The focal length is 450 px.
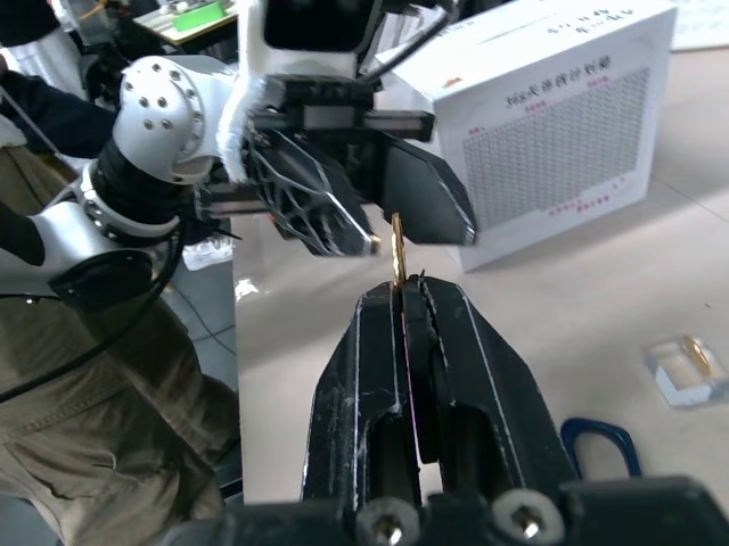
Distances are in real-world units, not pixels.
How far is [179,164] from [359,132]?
14.3cm

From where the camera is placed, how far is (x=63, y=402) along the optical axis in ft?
1.787

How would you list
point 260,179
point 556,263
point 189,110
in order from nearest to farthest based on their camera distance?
point 260,179 → point 189,110 → point 556,263

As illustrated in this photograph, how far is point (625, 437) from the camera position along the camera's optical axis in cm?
24.5

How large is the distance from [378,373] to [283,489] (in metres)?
0.241

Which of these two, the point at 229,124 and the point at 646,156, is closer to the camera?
the point at 229,124

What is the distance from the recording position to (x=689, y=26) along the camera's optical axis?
0.480 m

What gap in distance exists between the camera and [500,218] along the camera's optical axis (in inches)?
12.98

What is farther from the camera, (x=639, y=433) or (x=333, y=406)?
(x=639, y=433)

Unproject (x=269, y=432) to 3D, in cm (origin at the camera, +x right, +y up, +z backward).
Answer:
(-6.0, -10.8, -30.1)

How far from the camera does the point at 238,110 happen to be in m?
0.178

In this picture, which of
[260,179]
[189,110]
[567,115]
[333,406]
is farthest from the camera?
[567,115]

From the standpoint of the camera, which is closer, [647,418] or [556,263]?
[647,418]

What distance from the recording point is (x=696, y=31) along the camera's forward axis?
0.479 meters

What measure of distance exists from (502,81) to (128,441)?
661 millimetres

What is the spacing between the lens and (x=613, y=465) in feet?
0.785

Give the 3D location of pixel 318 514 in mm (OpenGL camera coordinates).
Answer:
(-4, -27, -49)

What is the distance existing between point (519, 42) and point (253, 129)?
217 millimetres

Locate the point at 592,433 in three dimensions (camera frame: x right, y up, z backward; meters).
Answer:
(0.133, -0.092, -0.254)

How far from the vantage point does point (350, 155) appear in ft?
0.559

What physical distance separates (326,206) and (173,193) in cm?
20.2

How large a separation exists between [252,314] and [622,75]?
12.38 inches

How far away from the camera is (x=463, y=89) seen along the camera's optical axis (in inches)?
10.65
